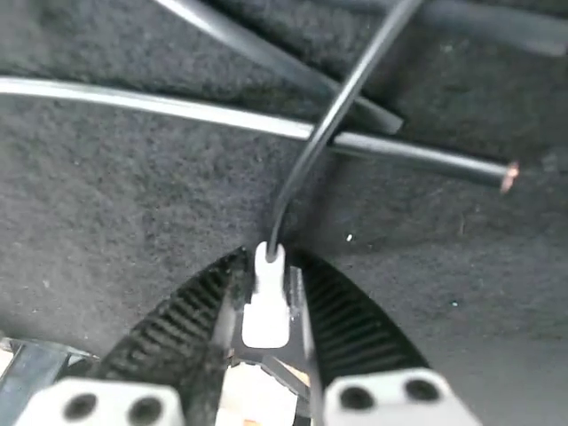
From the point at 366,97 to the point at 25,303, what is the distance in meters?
0.218

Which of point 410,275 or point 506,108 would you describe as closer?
point 506,108

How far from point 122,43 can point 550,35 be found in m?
0.077

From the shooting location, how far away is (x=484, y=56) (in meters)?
0.069

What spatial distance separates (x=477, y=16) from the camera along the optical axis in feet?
0.211

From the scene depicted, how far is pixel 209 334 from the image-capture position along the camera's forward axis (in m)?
0.096

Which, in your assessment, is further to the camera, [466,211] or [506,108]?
[466,211]

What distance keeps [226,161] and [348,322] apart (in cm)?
5.0

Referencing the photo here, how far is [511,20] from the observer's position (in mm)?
64

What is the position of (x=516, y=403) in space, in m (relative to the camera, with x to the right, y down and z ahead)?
(0.102, 0.087, 0.183)

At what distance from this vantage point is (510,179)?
0.085 metres

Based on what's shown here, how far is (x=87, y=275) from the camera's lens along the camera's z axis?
0.556 ft

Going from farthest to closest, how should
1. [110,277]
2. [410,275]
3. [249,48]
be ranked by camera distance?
[110,277] > [410,275] > [249,48]

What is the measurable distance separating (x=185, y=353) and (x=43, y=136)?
69 millimetres

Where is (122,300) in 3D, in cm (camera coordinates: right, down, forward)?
(-7.7, 4.0, 18.2)

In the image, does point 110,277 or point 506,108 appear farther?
point 110,277

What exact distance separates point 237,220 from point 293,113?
0.044m

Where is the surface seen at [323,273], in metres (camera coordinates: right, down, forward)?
(0.009, 0.018, 0.118)

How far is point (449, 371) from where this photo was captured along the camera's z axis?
0.170m

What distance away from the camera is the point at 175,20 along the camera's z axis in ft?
0.246

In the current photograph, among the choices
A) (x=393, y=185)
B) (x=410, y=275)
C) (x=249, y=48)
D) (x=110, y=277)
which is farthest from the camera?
(x=110, y=277)

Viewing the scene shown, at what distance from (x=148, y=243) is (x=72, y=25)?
0.251ft

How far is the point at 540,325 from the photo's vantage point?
0.424 feet
